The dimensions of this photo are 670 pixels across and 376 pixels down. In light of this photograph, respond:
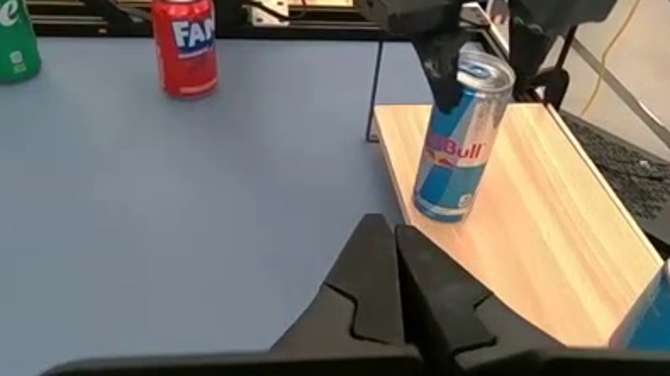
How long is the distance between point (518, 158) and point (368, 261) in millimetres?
495

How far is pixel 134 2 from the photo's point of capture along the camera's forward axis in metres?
0.760

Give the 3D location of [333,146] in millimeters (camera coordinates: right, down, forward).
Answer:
(-2, -46, 602)

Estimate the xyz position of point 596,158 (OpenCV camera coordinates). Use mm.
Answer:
(524, -60, 1086)

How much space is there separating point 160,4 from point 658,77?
2.292 metres

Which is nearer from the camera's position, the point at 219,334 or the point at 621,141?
the point at 219,334

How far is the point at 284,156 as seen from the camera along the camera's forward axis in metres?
0.582

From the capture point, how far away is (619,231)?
478mm

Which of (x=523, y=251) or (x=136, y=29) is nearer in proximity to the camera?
(x=523, y=251)

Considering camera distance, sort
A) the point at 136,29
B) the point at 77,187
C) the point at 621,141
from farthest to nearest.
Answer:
the point at 621,141, the point at 136,29, the point at 77,187

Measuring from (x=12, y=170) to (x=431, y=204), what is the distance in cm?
39.9

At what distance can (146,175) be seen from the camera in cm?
54.0

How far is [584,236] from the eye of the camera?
47.0 cm

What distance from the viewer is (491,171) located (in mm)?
526

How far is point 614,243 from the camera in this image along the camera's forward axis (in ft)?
1.535

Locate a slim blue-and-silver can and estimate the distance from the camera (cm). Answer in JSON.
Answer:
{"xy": [453, 149], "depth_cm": 41.4}

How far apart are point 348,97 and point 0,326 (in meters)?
0.431

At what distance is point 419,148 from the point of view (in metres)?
0.543
